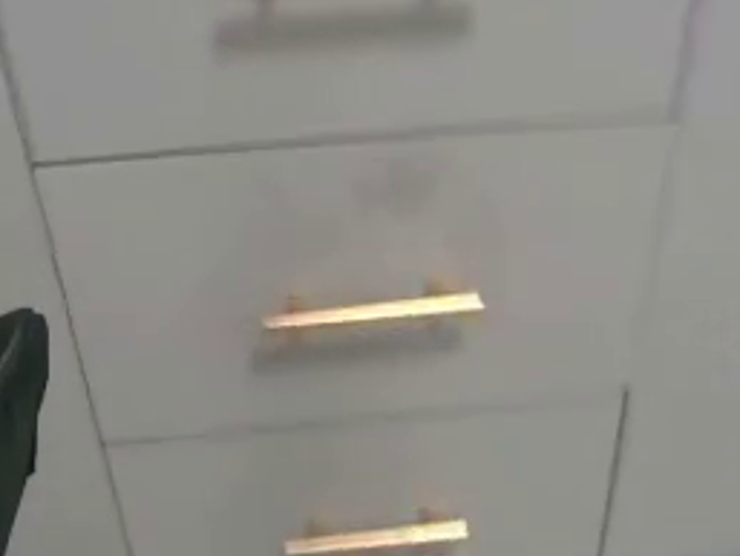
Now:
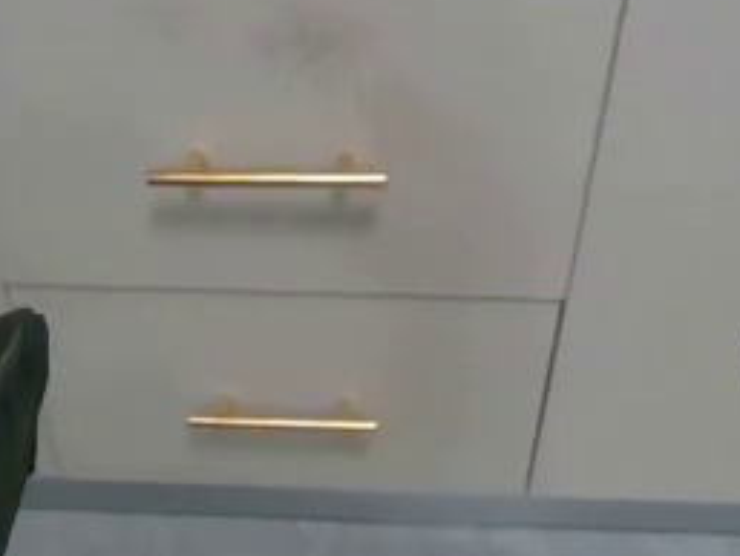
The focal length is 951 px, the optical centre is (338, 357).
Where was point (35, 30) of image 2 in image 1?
[152, 204]
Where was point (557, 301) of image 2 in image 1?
[622, 390]
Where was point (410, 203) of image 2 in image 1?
[497, 324]
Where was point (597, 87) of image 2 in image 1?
[654, 202]
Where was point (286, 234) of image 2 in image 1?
[379, 362]
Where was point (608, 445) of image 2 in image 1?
[670, 516]
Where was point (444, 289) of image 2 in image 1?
[522, 394]
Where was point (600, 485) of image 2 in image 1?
[663, 555]
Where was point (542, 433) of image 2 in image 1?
[610, 514]
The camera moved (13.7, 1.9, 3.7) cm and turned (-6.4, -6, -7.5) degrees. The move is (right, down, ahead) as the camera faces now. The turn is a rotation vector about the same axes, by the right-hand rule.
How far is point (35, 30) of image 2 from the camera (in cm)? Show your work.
In image 1: (152, 204)
Lens distortion: small
Corrected for the turn = (152, 204) rotated by (6.4, 6, 7.5) degrees = (279, 79)
Disparity in x = 279 - 35 = 244 px
Pixels from centre = 279 - 338 = -59 px
Depth = (focal length * move right - pixels from centre * move ahead) / disparity = (951 * 13.7 - (-59) * 3.7) / 244 = (13028.7 - (-218.3)) / 244 = 13247 / 244 = 54.3 cm
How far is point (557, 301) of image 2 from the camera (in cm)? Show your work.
In image 1: (622, 390)
Lens distortion: small
Corrected for the turn = (622, 390) rotated by (6.4, 6, 7.5) degrees = (734, 328)
Disparity in x = 734 - 557 = 177 px
Pixels from centre = 734 - 338 = 396 px
Depth = (focal length * move right - pixels from centre * move ahead) / disparity = (951 * 13.7 - 396 * 3.7) / 177 = (13028.7 - 1465.2) / 177 = 11563.5 / 177 = 65.3 cm
